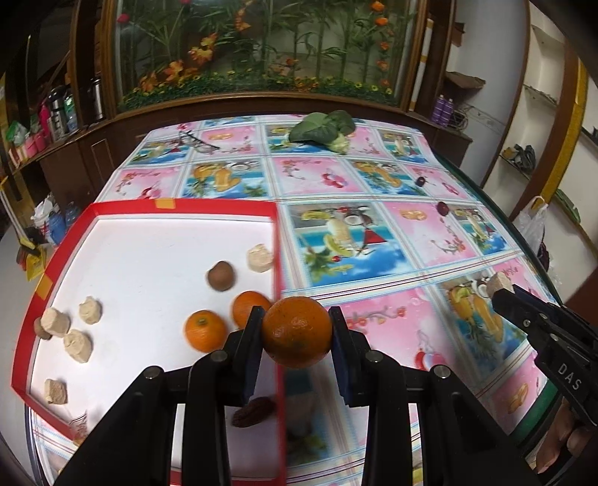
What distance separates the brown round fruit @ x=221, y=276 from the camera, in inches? 6.9 in
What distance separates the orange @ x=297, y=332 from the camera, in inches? 3.7 in
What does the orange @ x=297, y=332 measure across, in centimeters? 3.1 cm
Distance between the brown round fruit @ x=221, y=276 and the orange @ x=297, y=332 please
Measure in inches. 4.0 in
